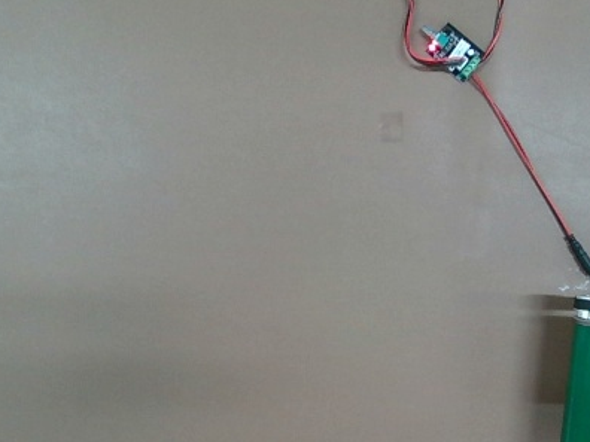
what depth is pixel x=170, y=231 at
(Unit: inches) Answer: Its depth is about 23.7 inches.
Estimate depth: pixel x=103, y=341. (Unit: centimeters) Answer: Close to 60.9 centimeters.
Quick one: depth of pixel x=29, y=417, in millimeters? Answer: The depth is 616 millimeters.
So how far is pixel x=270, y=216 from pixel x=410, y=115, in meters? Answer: Just about 0.173 meters.
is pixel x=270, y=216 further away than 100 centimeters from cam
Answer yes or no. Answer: No
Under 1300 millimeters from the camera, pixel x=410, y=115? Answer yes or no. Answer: Yes
